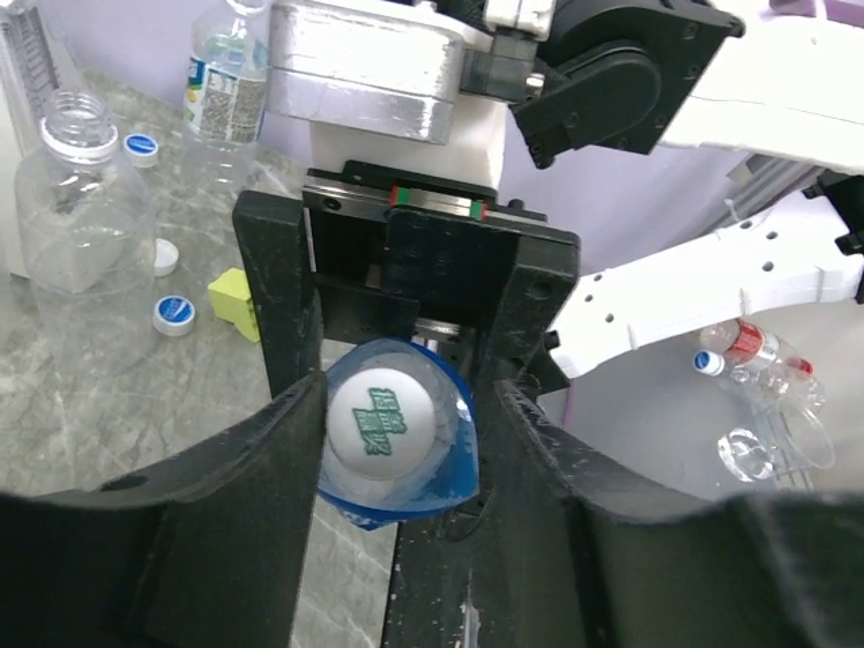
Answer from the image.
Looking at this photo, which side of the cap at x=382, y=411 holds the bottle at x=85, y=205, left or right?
left
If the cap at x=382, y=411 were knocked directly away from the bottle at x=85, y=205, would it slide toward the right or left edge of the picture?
right
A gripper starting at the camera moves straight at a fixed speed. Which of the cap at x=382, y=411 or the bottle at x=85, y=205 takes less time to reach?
the cap
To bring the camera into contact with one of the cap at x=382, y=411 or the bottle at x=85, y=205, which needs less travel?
the cap
